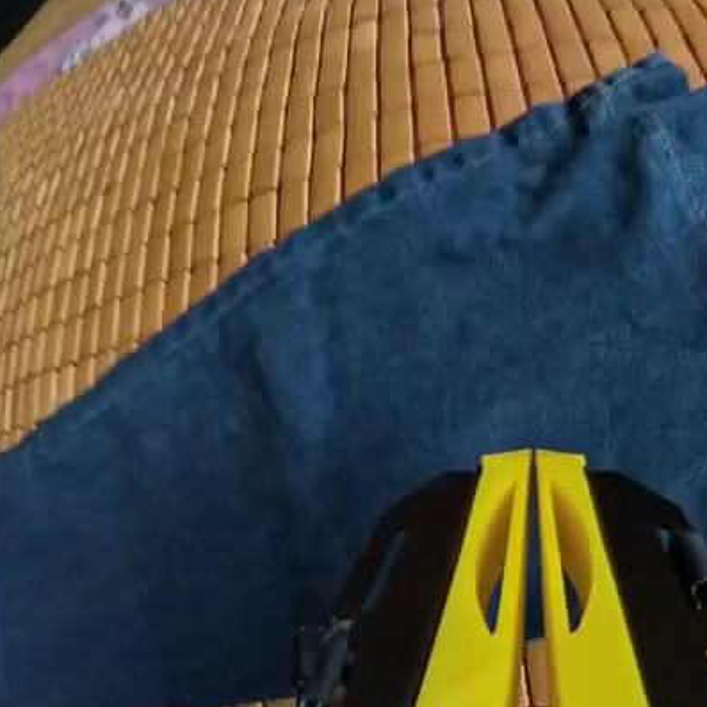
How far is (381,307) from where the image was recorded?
0.293 m

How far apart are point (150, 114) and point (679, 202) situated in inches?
20.23

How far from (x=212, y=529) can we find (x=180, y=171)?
1.025ft

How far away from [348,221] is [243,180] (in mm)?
125

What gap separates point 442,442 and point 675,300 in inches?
5.66

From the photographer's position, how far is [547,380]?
0.236 metres

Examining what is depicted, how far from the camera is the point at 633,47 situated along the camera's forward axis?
30.9cm

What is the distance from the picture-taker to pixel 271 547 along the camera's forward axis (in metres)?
0.278

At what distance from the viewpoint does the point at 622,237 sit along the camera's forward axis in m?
0.245

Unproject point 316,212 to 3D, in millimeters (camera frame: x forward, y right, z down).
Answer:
(357, -29, -97)

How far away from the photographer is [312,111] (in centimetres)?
40.3

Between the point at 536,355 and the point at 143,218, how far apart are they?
370mm

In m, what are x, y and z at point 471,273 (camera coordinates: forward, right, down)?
(0.277, 0.063, -0.046)

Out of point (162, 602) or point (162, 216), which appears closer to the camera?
point (162, 602)

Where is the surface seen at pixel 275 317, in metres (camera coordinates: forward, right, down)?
(0.320, -0.049, -0.022)

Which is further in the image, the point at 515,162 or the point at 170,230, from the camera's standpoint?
the point at 170,230

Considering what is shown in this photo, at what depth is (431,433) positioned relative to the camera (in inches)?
9.96

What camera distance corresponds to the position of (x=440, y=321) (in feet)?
0.893

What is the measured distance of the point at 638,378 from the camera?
21.6 centimetres

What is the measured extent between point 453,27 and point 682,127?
220mm

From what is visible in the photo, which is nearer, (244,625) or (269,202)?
(244,625)

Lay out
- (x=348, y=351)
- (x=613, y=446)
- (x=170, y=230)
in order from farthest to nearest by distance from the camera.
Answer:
(x=170, y=230), (x=348, y=351), (x=613, y=446)

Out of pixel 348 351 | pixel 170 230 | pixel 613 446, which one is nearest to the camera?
pixel 613 446
